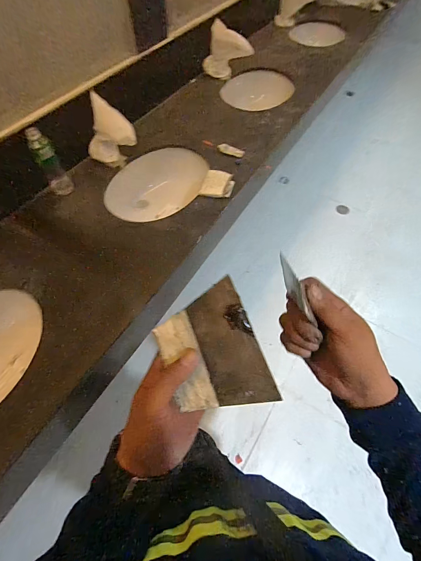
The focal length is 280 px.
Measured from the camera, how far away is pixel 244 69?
54.56 inches

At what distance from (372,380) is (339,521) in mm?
1283

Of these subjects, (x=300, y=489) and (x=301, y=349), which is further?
(x=300, y=489)

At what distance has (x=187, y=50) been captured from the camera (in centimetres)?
125.4

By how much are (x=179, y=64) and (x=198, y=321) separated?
145.4 centimetres

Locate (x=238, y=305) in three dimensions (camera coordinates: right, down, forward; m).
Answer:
(0.024, 0.022, 0.241)

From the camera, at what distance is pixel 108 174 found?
104.7 cm

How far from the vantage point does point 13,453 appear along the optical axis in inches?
26.47

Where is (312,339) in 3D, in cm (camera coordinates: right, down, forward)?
(10.3, 5.9, 28.1)

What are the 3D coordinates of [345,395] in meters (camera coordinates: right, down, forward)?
(0.146, 0.124, 0.298)

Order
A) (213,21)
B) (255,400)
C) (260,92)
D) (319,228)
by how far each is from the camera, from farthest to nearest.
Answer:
(319,228) → (260,92) → (213,21) → (255,400)

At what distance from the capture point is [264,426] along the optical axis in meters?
1.337

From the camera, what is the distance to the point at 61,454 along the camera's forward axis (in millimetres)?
782

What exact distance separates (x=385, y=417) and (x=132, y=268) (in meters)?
0.826

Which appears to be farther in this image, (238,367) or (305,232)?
(305,232)

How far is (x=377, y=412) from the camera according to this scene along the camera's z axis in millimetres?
322

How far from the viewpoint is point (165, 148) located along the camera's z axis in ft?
3.842

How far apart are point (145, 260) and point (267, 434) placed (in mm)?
1010

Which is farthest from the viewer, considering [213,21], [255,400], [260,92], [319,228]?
[319,228]

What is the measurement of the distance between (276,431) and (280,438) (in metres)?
0.037

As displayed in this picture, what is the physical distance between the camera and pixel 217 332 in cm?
25.5

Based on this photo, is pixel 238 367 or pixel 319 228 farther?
pixel 319 228

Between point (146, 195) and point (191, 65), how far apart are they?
2.244ft
